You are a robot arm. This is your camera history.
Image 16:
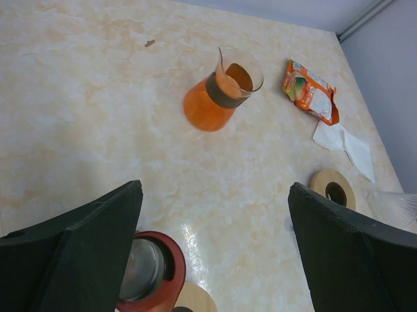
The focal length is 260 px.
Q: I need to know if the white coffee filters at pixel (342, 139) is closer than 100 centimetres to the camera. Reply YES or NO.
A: YES
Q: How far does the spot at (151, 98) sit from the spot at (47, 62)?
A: 15.9 centimetres
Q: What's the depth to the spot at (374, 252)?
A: 6.8 centimetres
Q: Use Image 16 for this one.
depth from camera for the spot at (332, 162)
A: 59.0 centimetres
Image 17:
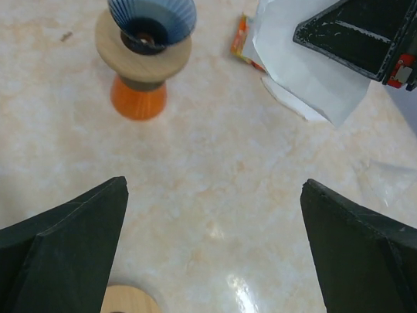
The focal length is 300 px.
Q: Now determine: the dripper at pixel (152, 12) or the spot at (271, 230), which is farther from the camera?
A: The spot at (271, 230)
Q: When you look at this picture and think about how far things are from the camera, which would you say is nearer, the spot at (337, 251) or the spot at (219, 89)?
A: The spot at (337, 251)
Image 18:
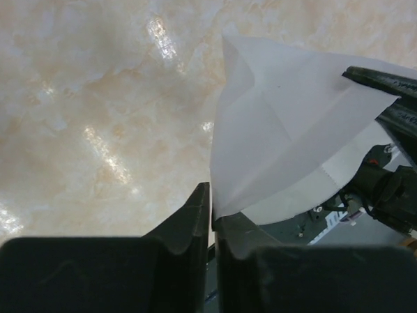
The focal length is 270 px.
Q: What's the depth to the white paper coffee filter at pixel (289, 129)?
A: 10.8 centimetres
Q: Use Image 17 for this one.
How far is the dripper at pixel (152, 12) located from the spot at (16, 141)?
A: 26.1 centimetres
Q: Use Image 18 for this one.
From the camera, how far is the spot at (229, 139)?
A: 11.8 centimetres
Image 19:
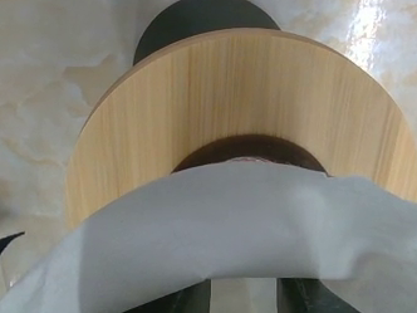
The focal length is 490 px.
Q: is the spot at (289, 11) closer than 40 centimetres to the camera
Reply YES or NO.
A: YES
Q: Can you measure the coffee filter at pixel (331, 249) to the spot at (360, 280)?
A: 1.0 centimetres
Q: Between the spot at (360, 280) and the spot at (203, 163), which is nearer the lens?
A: The spot at (360, 280)
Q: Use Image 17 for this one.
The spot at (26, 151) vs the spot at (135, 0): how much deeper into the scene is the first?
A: 7.5 centimetres
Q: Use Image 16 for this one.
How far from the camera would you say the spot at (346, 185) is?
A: 54.8 centimetres
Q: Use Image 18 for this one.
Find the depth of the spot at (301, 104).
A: 11.0 centimetres
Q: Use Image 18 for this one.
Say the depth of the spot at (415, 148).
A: 12.0 centimetres
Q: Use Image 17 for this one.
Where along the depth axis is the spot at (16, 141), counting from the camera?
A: 42.0 centimetres
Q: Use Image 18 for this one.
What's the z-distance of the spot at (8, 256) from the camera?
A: 3.3 centimetres
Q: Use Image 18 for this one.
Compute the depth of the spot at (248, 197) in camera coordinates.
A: 10.3 centimetres
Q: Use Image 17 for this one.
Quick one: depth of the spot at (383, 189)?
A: 57.5 centimetres
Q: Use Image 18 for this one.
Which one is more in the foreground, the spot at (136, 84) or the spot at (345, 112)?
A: The spot at (345, 112)
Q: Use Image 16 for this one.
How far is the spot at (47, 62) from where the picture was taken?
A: 37.1 centimetres
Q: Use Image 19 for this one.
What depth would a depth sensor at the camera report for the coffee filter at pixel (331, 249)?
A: 10.3 centimetres
